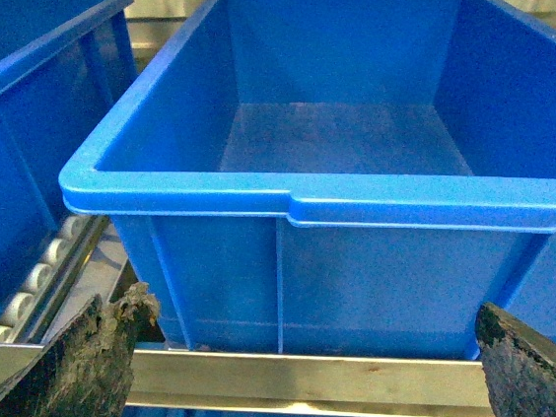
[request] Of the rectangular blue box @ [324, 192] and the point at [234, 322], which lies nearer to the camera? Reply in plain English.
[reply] It's the rectangular blue box @ [324, 192].
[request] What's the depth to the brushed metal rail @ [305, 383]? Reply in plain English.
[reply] It's roughly 27.2 centimetres from the lens.
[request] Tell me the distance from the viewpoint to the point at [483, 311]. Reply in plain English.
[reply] The camera is 9.5 centimetres from the point at [483, 311].
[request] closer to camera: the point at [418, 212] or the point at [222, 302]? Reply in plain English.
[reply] Pretty sure it's the point at [418, 212].
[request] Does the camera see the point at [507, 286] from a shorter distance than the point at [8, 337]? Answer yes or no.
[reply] Yes.
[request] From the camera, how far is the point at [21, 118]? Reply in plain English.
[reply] About 34.2 centimetres from the camera.
